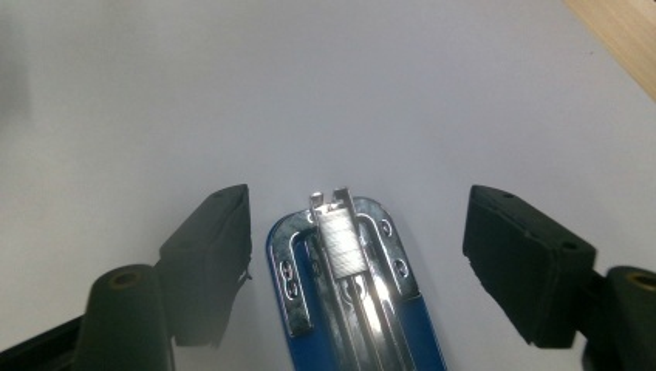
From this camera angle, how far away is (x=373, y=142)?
6.98 inches

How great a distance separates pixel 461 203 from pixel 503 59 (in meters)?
0.103

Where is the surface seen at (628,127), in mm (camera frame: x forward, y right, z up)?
(184, 166, 32)

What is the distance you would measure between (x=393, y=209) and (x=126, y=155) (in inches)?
5.45

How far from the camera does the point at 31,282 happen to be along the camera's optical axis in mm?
145

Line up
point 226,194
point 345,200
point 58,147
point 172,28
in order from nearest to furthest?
point 226,194 < point 345,200 < point 58,147 < point 172,28

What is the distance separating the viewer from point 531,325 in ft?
0.237

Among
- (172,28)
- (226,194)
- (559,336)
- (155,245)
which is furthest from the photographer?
(172,28)

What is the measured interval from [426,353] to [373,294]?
0.034 meters

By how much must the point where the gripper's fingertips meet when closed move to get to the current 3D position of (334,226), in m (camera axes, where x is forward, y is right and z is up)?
(0.009, -0.006, -0.008)

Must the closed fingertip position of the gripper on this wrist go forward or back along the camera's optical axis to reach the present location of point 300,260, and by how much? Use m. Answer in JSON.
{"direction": "forward", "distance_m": 0.021}

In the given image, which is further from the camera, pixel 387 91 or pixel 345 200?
pixel 387 91

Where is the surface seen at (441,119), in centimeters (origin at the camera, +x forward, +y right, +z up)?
(18.4, 6.3, 3.6)

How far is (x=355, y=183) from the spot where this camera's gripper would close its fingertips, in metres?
0.056

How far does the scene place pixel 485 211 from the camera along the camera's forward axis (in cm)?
8.6

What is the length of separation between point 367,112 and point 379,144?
2.1cm

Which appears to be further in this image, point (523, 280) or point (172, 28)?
point (172, 28)

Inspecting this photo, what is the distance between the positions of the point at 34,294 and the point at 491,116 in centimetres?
23.6

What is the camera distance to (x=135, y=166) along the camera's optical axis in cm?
17.0

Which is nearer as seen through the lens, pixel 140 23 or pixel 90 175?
pixel 90 175

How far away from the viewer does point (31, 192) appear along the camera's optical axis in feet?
0.533

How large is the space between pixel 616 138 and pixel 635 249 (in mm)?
62

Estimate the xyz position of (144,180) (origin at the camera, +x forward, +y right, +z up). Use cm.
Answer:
(16.6, -9.1, 0.2)

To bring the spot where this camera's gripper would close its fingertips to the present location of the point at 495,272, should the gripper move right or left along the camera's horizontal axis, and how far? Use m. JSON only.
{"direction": "right", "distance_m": 0.033}

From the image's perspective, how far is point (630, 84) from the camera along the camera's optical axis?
0.644ft

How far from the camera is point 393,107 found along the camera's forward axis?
187mm

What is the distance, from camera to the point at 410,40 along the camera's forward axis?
0.683 ft
